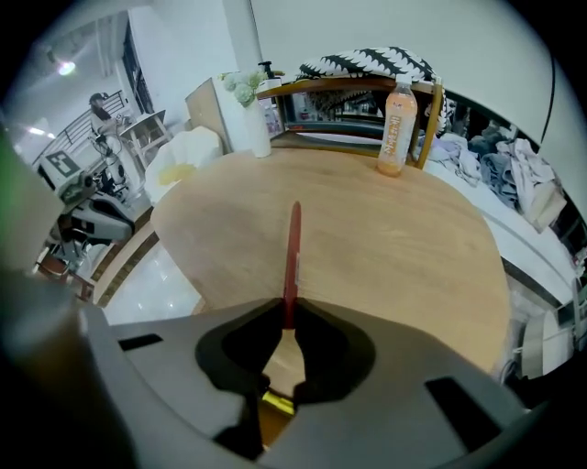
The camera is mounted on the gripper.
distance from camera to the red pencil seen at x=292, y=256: 134mm
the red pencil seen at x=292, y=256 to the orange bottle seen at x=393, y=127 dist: 318mm
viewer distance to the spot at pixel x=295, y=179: 317mm
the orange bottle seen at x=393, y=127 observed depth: 201mm
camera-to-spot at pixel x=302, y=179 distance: 314mm
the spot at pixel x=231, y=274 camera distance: 181mm
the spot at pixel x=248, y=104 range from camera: 323mm
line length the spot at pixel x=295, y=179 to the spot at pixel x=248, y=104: 297mm
